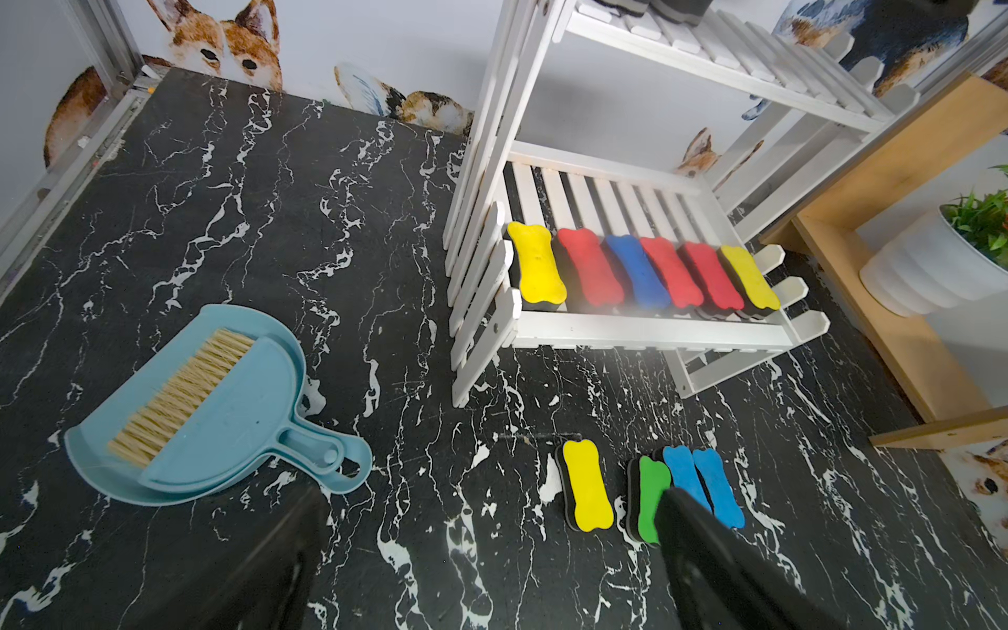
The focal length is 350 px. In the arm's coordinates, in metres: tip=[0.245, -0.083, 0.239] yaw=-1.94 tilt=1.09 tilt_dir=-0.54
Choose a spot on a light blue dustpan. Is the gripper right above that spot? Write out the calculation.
Light blue dustpan: at (218, 409)
Where the gripper would land: (403, 542)
Offset right in the image ≈ -0.154 m
Offset up in the image ≈ 0.081 m
Image right, in the arm's axes = (cos(yaw), sin(yaw)) = (cos(-1.94), sin(-1.94)) = (-0.361, -0.933)
Image up, in the arm's axes = (-sin(yaw), cos(yaw)) = (0.933, -0.361)
Move = offset right * image right + offset up * image up = -0.154 * (-0.361, -0.933) + 0.081 * (0.933, -0.361) = (0.131, 0.114) m
Goal = tip + move = (0.245, -0.083) + (0.131, 0.114) = (0.376, 0.031) m
Distance to move = sqrt(0.131^2 + 0.114^2) = 0.174 m
Lined up (within 0.02 m)? 0.174 >= 0.02, so no
